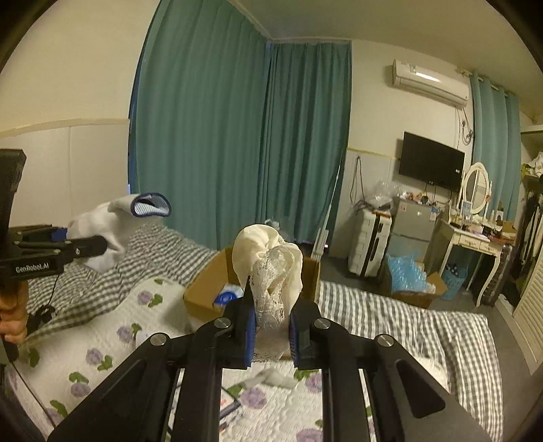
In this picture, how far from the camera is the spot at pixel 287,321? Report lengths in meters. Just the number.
0.09
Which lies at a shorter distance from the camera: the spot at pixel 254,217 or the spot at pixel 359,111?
spot at pixel 359,111
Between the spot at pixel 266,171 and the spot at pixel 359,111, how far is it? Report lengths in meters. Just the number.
1.21
